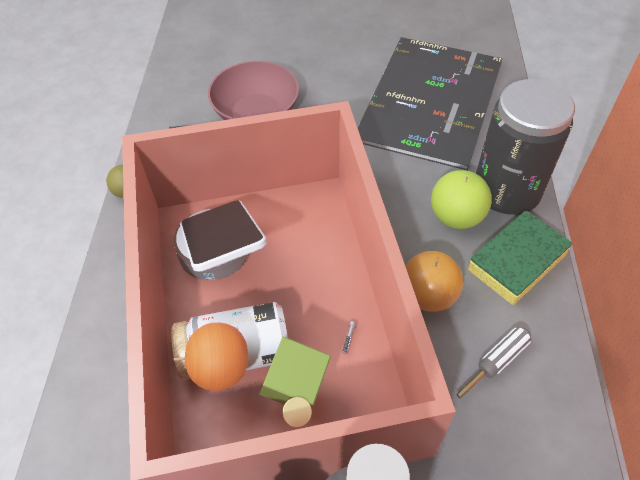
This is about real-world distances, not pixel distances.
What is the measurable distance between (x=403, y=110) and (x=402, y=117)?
1.4 centimetres

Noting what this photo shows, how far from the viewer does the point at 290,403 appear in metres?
0.538

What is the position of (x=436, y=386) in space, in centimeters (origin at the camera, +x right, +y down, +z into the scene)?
(9.7, 12.2, 50.9)

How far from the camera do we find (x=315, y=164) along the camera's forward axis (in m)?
0.771

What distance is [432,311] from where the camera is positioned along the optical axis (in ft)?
2.181

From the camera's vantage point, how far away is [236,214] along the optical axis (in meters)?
0.675

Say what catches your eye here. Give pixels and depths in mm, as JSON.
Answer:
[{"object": "block", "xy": [295, 372], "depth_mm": 551}, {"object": "bowl", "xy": [252, 90], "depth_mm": 897}]

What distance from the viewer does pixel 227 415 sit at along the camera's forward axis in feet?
2.025

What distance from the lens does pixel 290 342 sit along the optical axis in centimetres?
56.2

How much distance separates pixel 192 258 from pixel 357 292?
0.202m

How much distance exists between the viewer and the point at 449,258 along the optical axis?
660mm

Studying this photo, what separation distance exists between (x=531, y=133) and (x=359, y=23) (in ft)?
1.484

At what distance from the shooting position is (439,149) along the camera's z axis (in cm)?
81.9

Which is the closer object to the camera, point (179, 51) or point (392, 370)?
point (392, 370)

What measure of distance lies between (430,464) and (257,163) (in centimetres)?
39.3

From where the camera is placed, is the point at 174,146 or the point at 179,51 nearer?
the point at 174,146

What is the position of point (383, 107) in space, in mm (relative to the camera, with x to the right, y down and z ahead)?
(90, -188, 869)
